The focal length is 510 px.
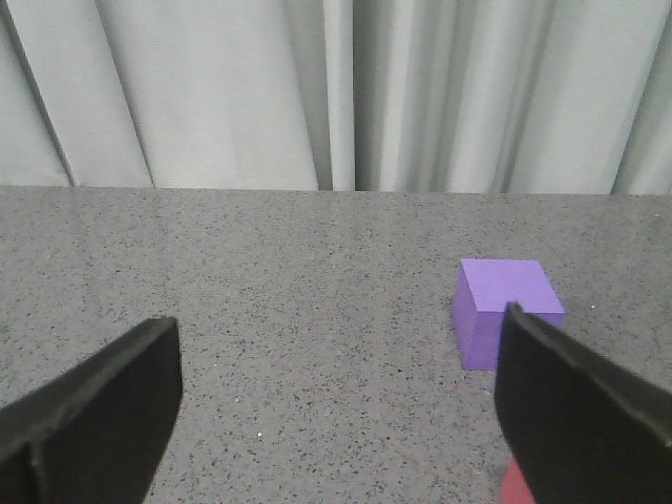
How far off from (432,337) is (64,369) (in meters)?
0.28

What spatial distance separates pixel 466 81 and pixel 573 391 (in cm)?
53.3

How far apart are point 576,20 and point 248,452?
509mm

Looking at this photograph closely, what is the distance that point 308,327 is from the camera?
424 mm

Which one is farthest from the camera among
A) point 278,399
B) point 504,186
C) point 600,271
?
point 504,186

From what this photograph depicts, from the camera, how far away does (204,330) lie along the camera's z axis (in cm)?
41.9

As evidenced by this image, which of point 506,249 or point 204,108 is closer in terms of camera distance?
point 506,249

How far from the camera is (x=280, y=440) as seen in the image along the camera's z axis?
0.34m

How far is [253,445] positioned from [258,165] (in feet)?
1.12

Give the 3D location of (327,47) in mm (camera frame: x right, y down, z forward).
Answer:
(-10, -187, 533)

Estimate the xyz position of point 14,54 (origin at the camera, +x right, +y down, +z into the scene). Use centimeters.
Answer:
(-33.3, -18.0, 53.5)

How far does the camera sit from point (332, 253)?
0.51 metres

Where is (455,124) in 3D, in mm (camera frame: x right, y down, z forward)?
(139, -122, 605)

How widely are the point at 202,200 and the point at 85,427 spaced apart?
53.6 cm

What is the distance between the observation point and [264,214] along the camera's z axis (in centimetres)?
56.5

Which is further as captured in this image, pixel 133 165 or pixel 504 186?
pixel 504 186

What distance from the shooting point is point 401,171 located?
62.2 centimetres

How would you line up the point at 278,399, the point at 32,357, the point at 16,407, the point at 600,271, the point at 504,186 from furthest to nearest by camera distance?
the point at 504,186, the point at 600,271, the point at 32,357, the point at 278,399, the point at 16,407

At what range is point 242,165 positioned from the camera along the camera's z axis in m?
0.60

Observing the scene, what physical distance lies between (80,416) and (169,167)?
0.57m

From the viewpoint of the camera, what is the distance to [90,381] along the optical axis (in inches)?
2.96

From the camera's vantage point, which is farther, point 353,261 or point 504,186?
point 504,186

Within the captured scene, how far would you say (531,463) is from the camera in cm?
9.2
